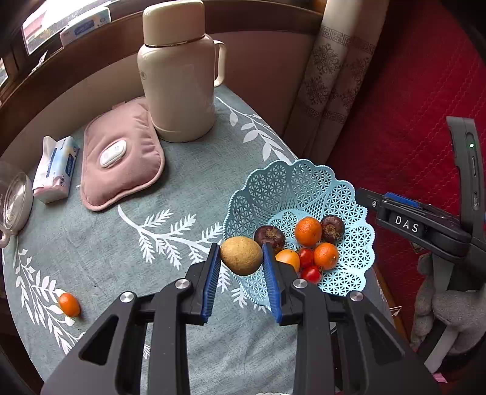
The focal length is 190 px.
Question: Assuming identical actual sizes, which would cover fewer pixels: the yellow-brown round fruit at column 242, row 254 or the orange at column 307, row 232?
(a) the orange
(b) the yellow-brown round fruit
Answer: a

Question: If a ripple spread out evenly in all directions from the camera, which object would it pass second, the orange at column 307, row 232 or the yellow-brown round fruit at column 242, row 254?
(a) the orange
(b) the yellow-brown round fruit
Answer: a

